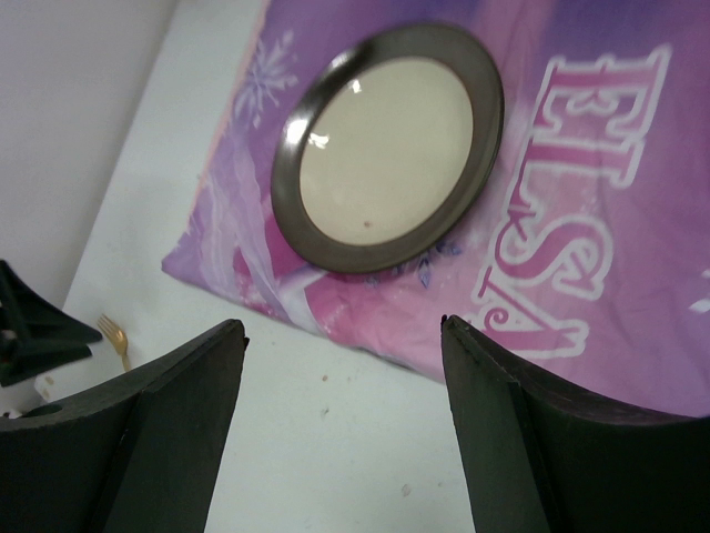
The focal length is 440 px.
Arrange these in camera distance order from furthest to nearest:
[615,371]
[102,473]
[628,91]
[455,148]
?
[455,148] → [628,91] → [615,371] → [102,473]

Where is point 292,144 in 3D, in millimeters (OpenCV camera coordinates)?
(-63, -121, 426)

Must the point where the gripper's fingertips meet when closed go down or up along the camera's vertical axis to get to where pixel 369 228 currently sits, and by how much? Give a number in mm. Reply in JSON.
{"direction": "up", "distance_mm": 54}

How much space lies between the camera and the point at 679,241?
0.801 ft

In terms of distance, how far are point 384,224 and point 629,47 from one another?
0.679ft

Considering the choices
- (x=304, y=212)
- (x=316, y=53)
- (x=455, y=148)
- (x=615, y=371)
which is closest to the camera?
(x=615, y=371)

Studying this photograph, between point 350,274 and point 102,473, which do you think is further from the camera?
point 350,274

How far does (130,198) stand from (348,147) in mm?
407

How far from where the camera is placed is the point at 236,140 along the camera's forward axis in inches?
20.24

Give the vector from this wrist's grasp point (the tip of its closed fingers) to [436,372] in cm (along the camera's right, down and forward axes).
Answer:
(5.9, 5.0, 14.8)

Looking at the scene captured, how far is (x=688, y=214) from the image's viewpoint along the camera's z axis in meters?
0.245

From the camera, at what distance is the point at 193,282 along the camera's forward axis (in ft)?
1.575

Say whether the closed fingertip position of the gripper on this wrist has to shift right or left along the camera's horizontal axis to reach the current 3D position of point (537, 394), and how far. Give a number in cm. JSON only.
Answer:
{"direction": "right", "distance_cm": 3.9}

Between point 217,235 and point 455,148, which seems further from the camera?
point 217,235

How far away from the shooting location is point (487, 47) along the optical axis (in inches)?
13.76

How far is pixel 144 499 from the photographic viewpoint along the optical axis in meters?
0.080

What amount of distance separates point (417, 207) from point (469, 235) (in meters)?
0.051

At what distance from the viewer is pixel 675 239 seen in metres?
0.246

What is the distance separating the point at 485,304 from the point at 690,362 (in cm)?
11.4

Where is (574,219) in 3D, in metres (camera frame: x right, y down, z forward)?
(0.139, -0.032, 0.280)

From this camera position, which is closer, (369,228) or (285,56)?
(369,228)

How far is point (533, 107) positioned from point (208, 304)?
1.210ft

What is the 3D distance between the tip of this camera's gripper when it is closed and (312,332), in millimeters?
235

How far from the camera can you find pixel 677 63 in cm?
26.9

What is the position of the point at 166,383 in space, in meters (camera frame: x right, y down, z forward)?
(-0.039, 0.023, 0.090)

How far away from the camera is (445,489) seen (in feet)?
0.959

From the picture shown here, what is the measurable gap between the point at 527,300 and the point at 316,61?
1.121ft
